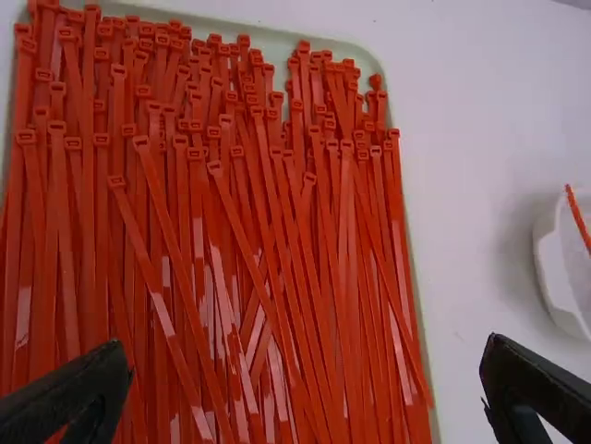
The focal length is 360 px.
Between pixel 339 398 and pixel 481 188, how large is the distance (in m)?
0.22

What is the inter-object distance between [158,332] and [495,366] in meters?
0.17

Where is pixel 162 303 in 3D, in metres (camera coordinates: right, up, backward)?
(-0.080, -0.044, -0.204)

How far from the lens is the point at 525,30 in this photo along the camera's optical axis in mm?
414

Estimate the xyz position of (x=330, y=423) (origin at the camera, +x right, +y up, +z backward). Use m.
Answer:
(0.016, -0.122, -0.222)

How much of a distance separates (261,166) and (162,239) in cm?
8.1

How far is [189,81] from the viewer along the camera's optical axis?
24.4cm

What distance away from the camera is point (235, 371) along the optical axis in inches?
8.28

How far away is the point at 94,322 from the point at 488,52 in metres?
0.43

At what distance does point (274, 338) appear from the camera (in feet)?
0.73

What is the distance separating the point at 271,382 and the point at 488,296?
0.20 metres

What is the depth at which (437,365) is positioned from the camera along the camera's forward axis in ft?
0.88

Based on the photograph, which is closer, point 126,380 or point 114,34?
point 126,380

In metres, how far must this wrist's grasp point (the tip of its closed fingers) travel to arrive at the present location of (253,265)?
0.14

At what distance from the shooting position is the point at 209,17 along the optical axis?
0.27 meters

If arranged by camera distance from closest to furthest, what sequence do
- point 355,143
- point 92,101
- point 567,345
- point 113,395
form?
point 113,395 → point 92,101 → point 355,143 → point 567,345

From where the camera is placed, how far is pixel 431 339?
0.27 metres

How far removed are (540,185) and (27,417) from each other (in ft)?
1.36

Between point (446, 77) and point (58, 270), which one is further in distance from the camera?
point (446, 77)

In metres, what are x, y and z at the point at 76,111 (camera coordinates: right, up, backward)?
(-0.137, 0.069, -0.216)

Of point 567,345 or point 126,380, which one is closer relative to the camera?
point 126,380

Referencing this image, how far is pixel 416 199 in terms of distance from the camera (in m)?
0.30

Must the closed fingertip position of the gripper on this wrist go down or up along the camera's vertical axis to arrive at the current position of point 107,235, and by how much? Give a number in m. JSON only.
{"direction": "up", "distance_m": 0.029}

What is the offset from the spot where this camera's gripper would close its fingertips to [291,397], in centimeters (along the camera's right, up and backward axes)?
(-0.8, -7.0, -12.4)

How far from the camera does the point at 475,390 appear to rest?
0.902 feet

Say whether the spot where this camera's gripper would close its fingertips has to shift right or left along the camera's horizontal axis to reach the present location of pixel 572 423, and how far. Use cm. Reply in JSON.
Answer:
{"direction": "right", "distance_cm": 4.8}

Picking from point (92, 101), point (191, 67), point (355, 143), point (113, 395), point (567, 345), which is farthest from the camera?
point (567, 345)
